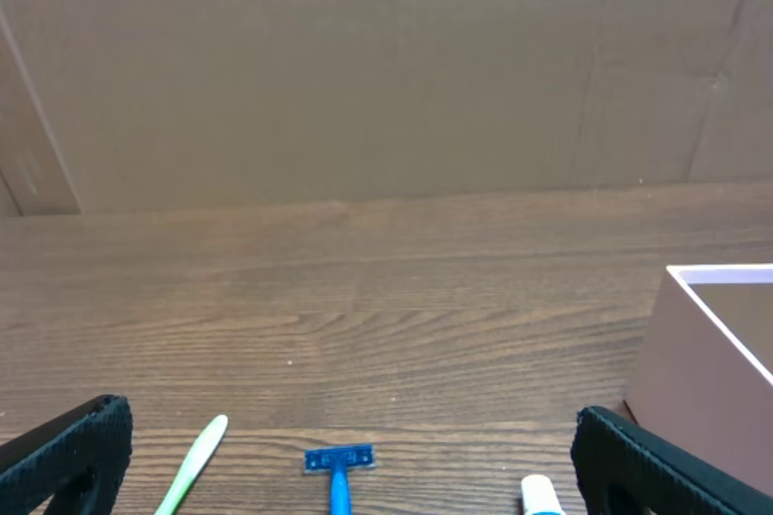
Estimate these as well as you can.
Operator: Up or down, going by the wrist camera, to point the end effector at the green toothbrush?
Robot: down
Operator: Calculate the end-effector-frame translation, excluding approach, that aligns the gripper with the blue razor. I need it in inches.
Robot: right: 0.1 inches / down: 5.9 inches
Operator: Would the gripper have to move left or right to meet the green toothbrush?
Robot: left
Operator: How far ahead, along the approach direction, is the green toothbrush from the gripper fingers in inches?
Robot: ~5.4 inches
